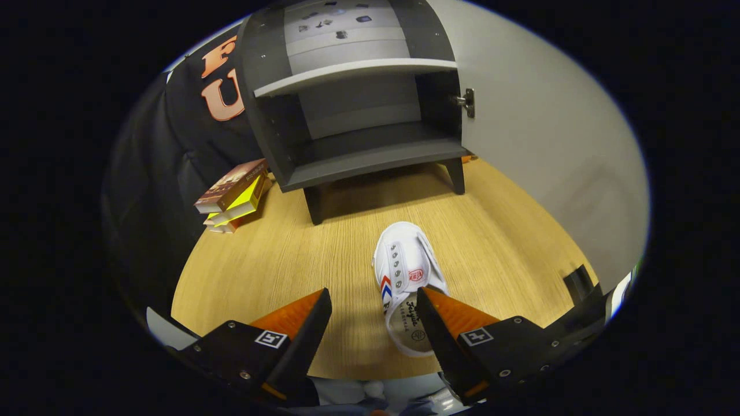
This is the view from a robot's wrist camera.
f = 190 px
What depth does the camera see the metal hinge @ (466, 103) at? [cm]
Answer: 23.6 cm
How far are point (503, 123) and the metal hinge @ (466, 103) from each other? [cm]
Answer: 9.2 cm
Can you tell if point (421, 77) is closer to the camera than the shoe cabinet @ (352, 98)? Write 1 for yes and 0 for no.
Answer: 1
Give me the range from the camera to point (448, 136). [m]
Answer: 0.366 m
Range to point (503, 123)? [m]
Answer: 0.184 m
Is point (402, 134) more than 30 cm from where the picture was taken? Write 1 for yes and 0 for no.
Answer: 1
